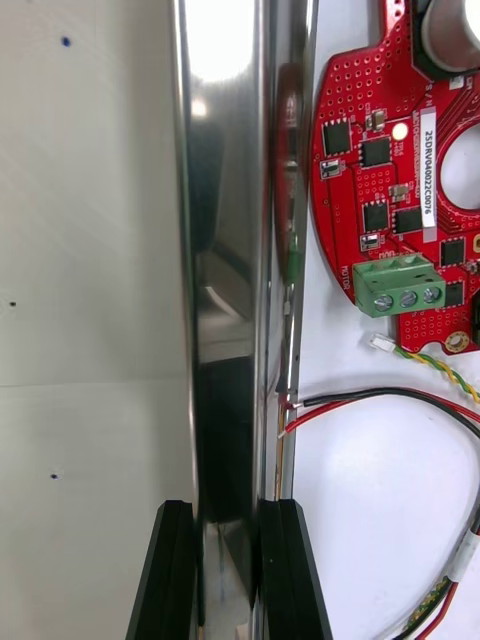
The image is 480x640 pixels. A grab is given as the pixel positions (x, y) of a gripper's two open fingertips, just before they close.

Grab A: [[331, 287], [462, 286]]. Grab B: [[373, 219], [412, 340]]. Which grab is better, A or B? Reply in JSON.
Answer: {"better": "A", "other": "slips"}

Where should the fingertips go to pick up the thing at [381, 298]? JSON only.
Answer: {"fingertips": [[333, 329], [460, 244]]}

